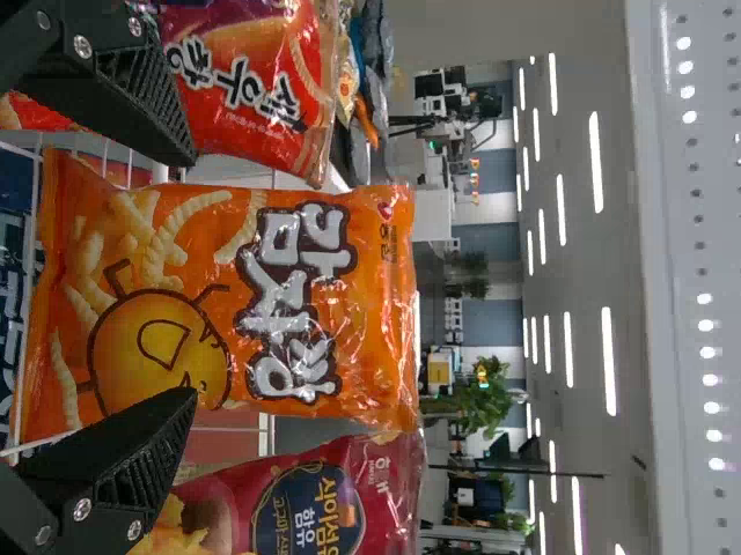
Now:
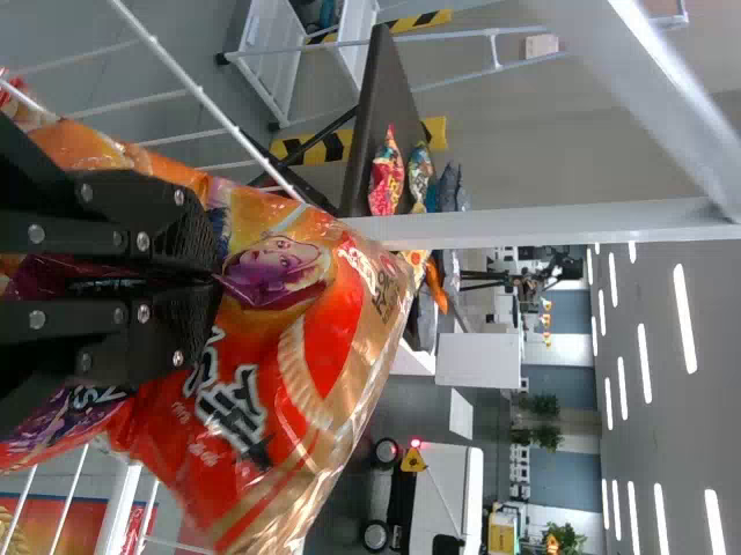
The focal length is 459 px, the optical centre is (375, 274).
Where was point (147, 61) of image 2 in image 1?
out of view
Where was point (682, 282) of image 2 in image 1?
[596, 130]
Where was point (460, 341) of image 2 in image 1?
hidden
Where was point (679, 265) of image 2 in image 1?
[593, 113]
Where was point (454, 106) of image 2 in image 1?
out of view
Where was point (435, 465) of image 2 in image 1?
hidden
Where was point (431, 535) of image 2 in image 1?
hidden
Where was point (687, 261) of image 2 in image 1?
[601, 110]
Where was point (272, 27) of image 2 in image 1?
out of view
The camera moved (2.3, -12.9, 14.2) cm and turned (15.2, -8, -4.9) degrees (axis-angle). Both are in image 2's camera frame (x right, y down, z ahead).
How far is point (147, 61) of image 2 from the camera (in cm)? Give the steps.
In image 1: out of view, so can't triangulate
Estimated depth ≈ 142.4 cm
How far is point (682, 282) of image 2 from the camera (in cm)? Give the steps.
In image 1: (596, 130)
Lens distortion: small
Corrected for the turn = (596, 130) rotated by (-15.2, 8, 4.9) degrees = (677, 273)
Shift in y = 273 - 282 = -9 px, too small to triangulate
Estimated depth ≈ 491.2 cm
